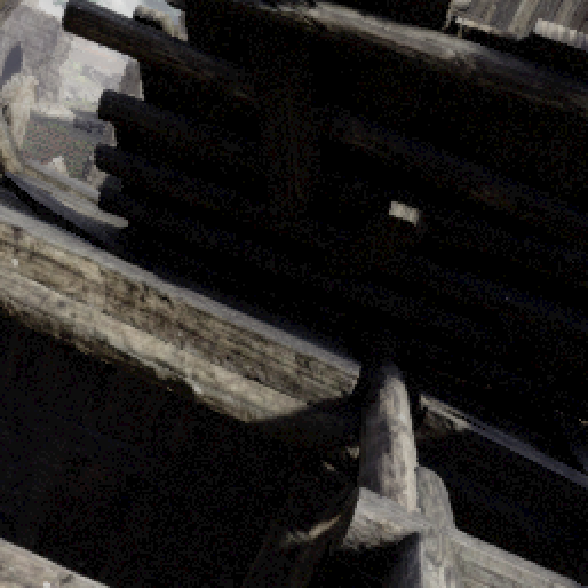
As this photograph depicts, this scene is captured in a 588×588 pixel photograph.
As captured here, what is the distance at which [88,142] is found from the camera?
44.4 meters

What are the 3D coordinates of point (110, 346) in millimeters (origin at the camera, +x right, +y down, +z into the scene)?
(-1580, 470, 6100)

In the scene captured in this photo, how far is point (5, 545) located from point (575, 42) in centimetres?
369

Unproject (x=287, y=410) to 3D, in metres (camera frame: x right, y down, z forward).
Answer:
(-0.08, 1.02, 6.16)

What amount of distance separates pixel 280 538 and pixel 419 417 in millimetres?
1700

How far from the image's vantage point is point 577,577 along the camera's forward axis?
5.69 meters

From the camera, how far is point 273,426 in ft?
20.3

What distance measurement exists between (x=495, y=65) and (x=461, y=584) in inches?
108

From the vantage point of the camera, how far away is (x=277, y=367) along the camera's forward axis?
6.11 m

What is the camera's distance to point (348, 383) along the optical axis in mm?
6124

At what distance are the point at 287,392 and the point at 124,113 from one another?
2581 millimetres

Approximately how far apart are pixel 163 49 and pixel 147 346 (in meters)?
2.36

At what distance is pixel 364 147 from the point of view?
5.10m

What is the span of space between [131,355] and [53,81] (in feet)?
175

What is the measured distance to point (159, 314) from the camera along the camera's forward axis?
20.0 ft

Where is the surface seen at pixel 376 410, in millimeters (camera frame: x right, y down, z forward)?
(603, 919, 5614)

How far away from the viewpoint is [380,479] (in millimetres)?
4426

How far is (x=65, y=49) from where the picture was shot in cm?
5379
